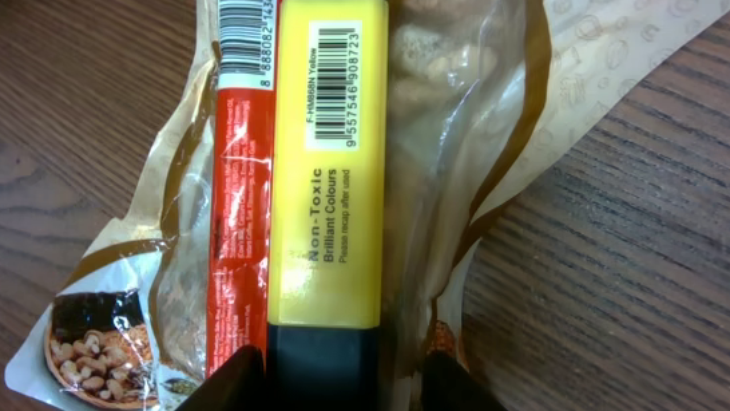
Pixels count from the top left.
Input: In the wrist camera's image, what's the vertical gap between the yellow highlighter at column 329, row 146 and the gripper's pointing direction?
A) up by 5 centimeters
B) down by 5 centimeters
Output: A
